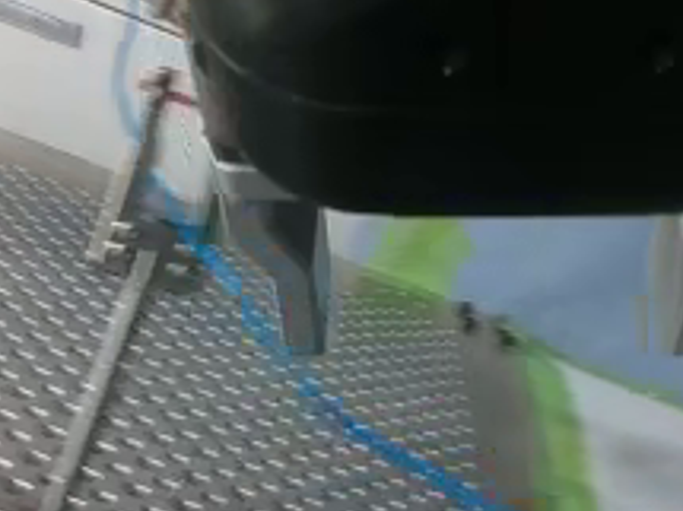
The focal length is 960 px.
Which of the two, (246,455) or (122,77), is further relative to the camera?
(122,77)

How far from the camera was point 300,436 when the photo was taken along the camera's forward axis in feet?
1.526

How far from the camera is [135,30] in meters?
1.122

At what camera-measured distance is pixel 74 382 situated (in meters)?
0.437

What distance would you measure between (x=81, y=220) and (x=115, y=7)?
1.907ft

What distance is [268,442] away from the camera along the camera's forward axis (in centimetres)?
44.7

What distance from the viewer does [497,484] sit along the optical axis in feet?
1.615

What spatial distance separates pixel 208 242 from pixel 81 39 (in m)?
0.892

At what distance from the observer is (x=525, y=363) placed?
665 millimetres

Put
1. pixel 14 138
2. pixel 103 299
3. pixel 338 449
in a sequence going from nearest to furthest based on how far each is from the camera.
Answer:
pixel 338 449, pixel 103 299, pixel 14 138

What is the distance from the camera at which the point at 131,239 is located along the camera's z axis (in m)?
0.298

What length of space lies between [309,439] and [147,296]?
0.179 meters

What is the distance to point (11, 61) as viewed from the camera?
113.3cm

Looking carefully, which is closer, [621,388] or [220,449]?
[220,449]

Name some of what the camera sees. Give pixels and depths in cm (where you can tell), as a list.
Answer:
- blue cable (370, 439)
- clipped post (150, 106): 28.5 cm

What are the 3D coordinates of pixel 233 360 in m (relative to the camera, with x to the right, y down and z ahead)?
(-0.056, 0.055, 0.510)

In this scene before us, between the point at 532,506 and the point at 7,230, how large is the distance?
0.323 m

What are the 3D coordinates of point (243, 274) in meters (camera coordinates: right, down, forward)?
(-0.062, 0.012, 0.618)
